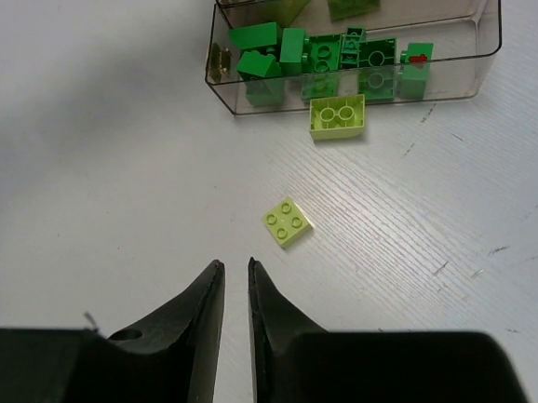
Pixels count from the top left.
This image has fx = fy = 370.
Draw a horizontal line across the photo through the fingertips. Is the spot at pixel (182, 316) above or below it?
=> Below.
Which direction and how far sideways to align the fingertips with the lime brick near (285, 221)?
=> Right 3.5 centimetres.
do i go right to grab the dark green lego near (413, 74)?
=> Yes.
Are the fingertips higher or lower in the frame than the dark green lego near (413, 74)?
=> Lower.
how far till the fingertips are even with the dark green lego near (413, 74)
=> 19.0 centimetres.
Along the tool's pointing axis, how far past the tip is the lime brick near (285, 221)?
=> 12.5 centimetres.
